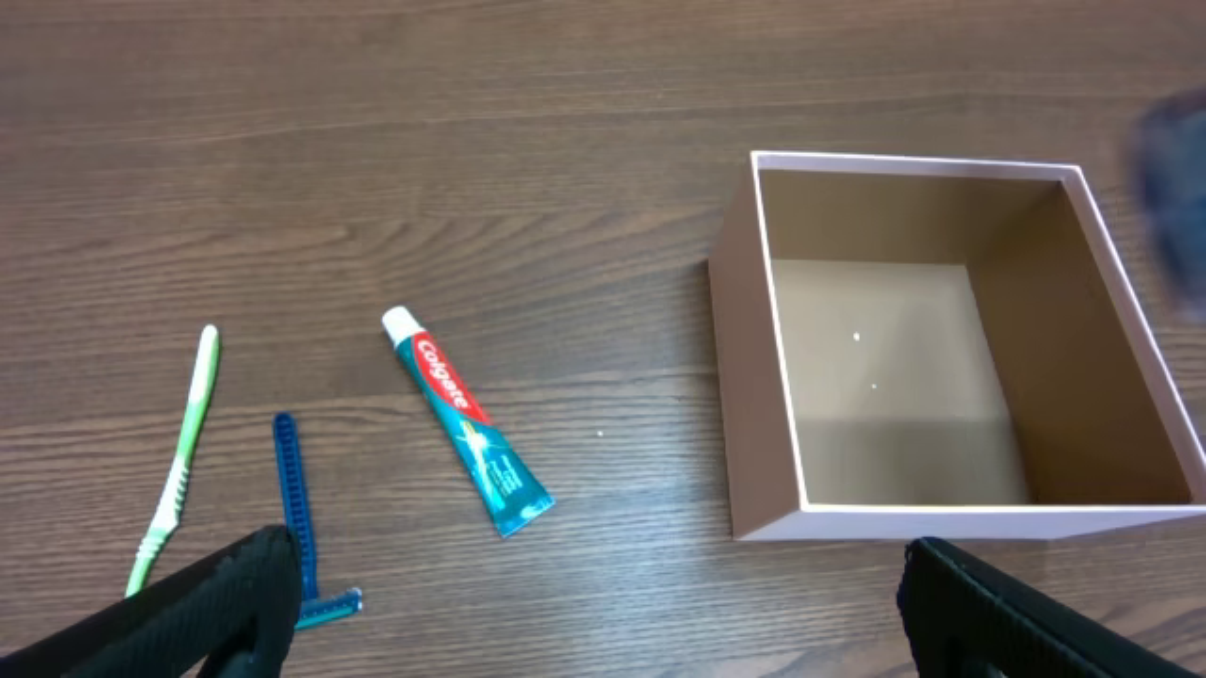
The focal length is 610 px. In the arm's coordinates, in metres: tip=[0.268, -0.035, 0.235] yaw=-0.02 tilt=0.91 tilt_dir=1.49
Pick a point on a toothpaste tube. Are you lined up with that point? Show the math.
Toothpaste tube: pixel (517, 500)
Where the gripper would land if lowered straight down: (563, 612)
Offset right in the picture: about -0.026 m
Offset up in the picture: about 0.053 m
Picture right, in the arm's axes = (cos(yaw), sin(yaw)) = (cos(-0.02), sin(-0.02)) = (1.000, -0.020)
Picture up, in the arm's axes = (-sin(yaw), cos(yaw)) = (0.020, 1.000)
Move = offset right * picture right + offset up * picture up = -0.026 * (1.000, -0.020) + 0.053 * (0.020, 1.000) = (-0.025, 0.054) m
Goal = tip + move = (0.268, -0.035) + (-0.025, 0.054) = (0.243, 0.019) m
Length of the move = sqrt((-0.025)^2 + 0.054^2) = 0.060 m
Lined up (within 0.02 m)? 0.060 >= 0.02, so no
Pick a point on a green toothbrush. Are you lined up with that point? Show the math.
Green toothbrush: pixel (164, 520)
Where the gripper would land if lowered straight down: (563, 612)
Offset right in the picture: about -0.208 m
Offset up in the picture: about 0.040 m
Picture right, in the arm's axes = (cos(yaw), sin(yaw)) = (cos(-0.02), sin(-0.02)) = (1.000, -0.020)
Picture up, in the arm's axes = (-sin(yaw), cos(yaw)) = (0.020, 1.000)
Move = offset right * picture right + offset up * picture up = -0.208 * (1.000, -0.020) + 0.040 * (0.020, 1.000) = (-0.207, 0.044) m
Goal = tip + move = (0.268, -0.035) + (-0.207, 0.044) = (0.061, 0.009) m
Length of the move = sqrt((-0.207)^2 + 0.044^2) = 0.212 m
Lined up (within 0.02 m)? 0.212 >= 0.02, so no
